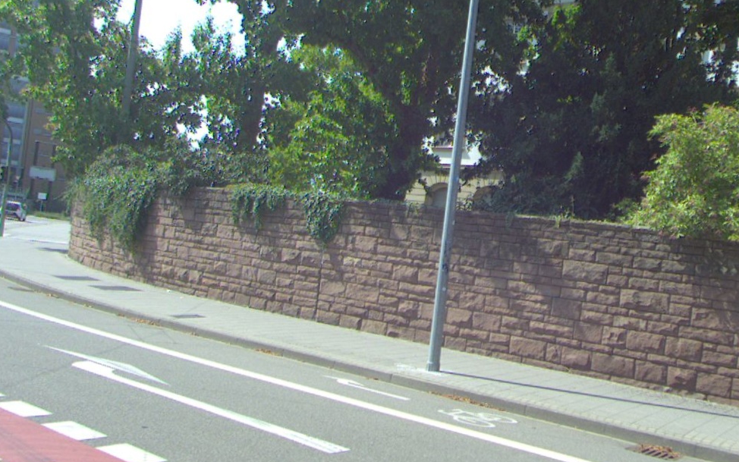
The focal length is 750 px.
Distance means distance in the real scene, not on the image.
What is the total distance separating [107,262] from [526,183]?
499 inches

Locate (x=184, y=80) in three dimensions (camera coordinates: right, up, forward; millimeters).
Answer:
(-7174, 5688, 30645)

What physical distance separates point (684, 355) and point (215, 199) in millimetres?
10750

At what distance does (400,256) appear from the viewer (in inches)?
541

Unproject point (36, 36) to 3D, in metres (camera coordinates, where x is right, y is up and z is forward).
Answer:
(-12.10, 6.81, 29.14)

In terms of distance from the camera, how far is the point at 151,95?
116 ft

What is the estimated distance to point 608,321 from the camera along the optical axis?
11.2 metres

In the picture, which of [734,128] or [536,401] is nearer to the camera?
[536,401]

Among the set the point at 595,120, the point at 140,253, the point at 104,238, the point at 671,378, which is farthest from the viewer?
the point at 104,238

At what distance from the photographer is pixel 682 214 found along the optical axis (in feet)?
33.5

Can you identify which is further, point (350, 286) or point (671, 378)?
point (350, 286)

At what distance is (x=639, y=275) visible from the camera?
11020 millimetres

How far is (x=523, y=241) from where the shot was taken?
1226cm

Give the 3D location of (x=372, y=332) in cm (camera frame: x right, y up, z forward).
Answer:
(8, -182, 1386)

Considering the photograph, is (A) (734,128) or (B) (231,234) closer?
(A) (734,128)

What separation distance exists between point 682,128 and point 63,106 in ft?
81.4

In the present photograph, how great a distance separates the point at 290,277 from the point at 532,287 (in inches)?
215

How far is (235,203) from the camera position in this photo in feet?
54.1

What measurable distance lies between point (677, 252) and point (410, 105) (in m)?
8.08

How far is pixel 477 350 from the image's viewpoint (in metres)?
12.6

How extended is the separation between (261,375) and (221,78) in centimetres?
2392

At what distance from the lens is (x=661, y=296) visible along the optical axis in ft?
35.2

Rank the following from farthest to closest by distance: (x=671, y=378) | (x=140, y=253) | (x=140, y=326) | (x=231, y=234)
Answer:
(x=140, y=253), (x=231, y=234), (x=140, y=326), (x=671, y=378)
